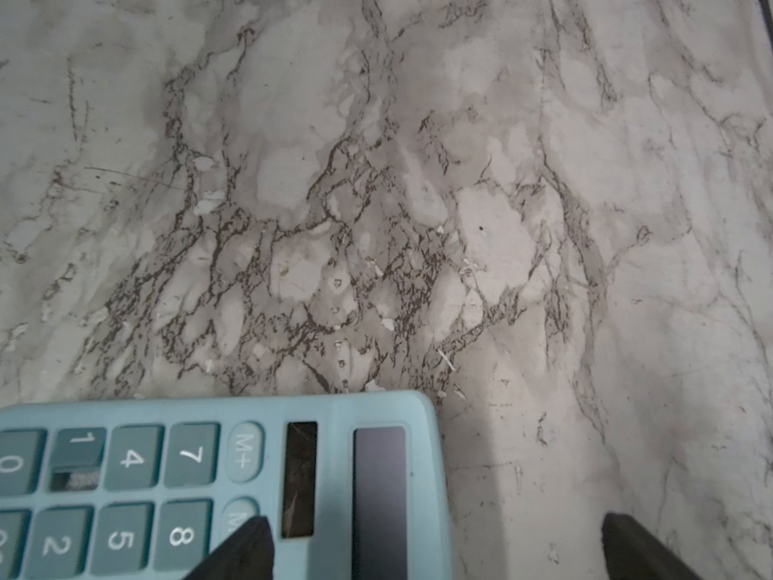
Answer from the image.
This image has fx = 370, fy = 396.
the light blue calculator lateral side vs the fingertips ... left
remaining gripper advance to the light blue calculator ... 1.4cm
